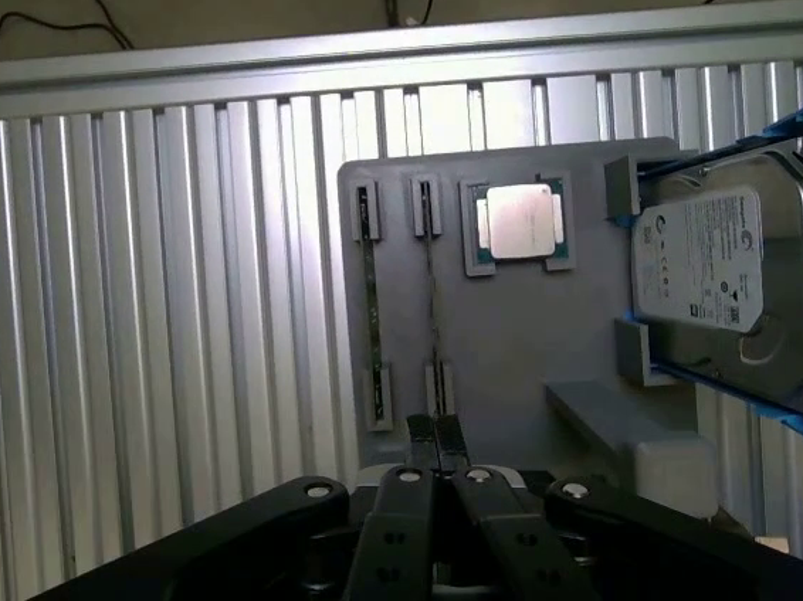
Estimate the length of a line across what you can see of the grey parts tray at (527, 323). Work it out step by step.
Physical span ≈ 16.9 cm
Opposite edges: (350, 320), (630, 301)
Span in the image = √((630 - 350)² + (320 - 301)²) = 281 px
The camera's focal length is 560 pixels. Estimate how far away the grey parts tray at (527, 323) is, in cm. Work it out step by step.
Depth = focal length × physical span / span in the image = 560 × 16.9 / 281 = 33.7 cm
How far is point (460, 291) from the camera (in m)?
0.337
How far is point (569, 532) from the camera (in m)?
0.099
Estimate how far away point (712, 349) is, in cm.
25.1
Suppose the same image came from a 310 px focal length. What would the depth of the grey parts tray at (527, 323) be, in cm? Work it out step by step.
Depth = focal length × physical span / span in the image = 310 × 16.9 / 281 = 18.6 cm
